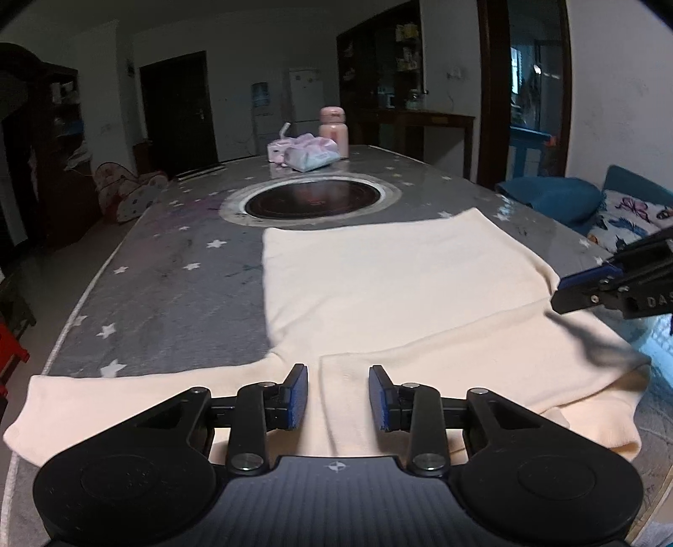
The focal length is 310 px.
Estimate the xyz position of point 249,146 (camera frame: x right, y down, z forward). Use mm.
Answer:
(-1359, -2275, 4243)

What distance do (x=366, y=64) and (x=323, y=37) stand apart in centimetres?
103.6

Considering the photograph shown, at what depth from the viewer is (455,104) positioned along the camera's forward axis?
225.6 cm

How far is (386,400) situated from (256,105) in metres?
4.989

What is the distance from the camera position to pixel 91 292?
304 millimetres

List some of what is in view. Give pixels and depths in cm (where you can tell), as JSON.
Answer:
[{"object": "printed cushion", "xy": [622, 215]}, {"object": "grey star-patterned table", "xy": [168, 286], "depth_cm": 29.7}, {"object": "pink bottle", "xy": [333, 128], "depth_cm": 75.3}, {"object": "tissue pack", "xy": [309, 154], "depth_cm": 67.5}, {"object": "round black hob", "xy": [313, 202], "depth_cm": 50.4}]

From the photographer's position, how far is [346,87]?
403.7cm

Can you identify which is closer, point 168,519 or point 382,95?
point 168,519

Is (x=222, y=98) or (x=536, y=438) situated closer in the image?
(x=536, y=438)

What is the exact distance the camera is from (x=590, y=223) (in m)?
1.144

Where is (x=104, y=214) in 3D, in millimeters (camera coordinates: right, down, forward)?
(-2849, -988, 2920)

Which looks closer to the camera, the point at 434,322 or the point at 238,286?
the point at 434,322

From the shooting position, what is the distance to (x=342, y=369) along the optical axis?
0.568ft

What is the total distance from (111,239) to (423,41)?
3.618 meters

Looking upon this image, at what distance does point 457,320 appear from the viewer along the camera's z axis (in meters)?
0.223

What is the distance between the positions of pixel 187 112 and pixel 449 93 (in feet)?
11.910

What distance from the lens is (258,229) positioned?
1.334 ft

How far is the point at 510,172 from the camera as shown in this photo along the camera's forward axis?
2.580 meters
